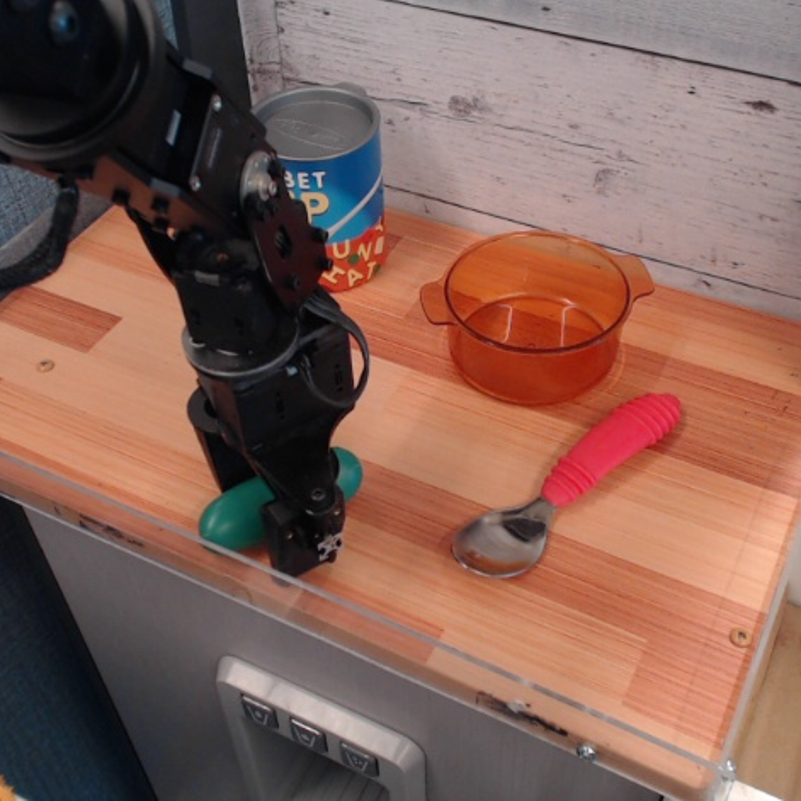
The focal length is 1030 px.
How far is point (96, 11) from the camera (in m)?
0.221
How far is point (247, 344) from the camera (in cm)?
33.9
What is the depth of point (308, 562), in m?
0.408
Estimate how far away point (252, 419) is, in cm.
36.4
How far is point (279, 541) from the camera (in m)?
0.375
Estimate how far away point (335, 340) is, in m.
0.362
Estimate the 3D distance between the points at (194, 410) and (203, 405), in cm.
0.4
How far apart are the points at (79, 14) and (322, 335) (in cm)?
15.8
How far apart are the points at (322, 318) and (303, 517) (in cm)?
7.3
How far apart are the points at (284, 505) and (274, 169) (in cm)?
12.8
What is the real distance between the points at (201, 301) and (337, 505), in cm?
9.4
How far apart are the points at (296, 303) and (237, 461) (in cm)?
11.7
